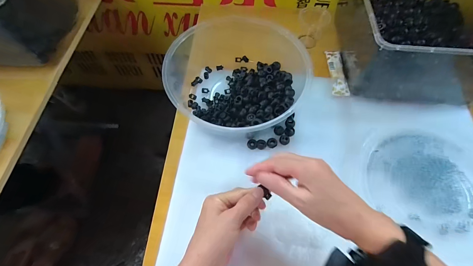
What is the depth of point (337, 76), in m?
0.506
